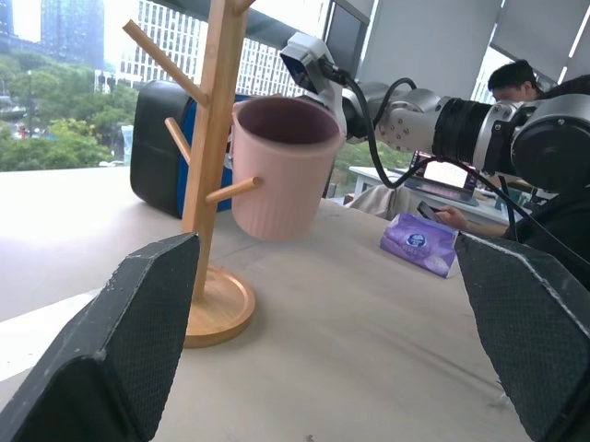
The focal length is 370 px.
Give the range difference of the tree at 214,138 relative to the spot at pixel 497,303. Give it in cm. 16.7
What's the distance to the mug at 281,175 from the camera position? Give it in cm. 26.9
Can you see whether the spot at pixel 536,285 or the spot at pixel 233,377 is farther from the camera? spot at pixel 233,377
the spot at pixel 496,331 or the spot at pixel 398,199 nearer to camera spot at pixel 496,331
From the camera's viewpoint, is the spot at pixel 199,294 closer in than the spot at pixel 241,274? Yes
